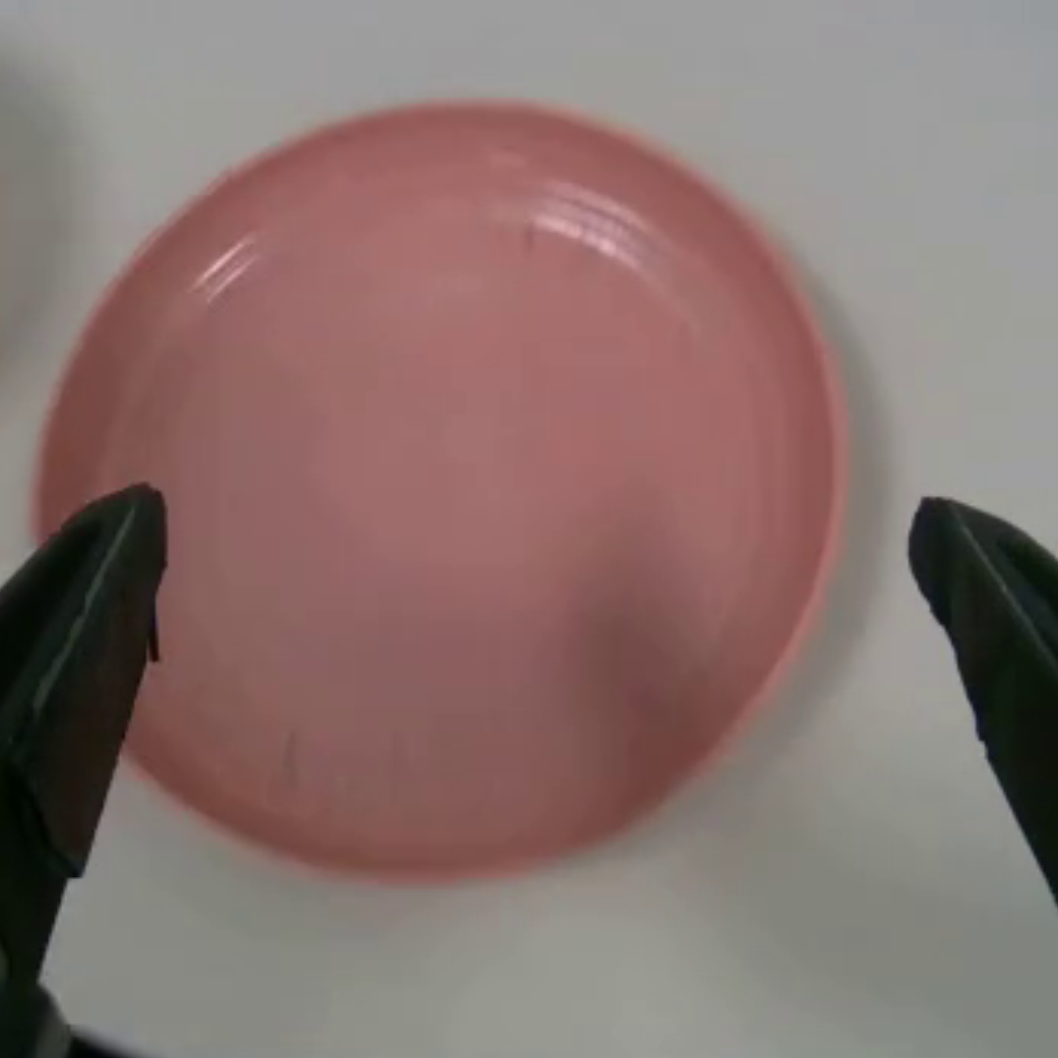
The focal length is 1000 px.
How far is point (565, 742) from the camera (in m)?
0.220
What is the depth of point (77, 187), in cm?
29.6
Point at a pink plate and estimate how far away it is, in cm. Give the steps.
Pixel: (449, 483)
Edges: (305, 137), (599, 841)
Apparent size = √((599 − 305)² + (841 − 137)²) = 763 px
Real size ≈ 18.9 cm
Depth = focal length × real size ÷ apparent size = 1000 × 18.9 ÷ 763 = 24.8 cm
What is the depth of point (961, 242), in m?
0.248
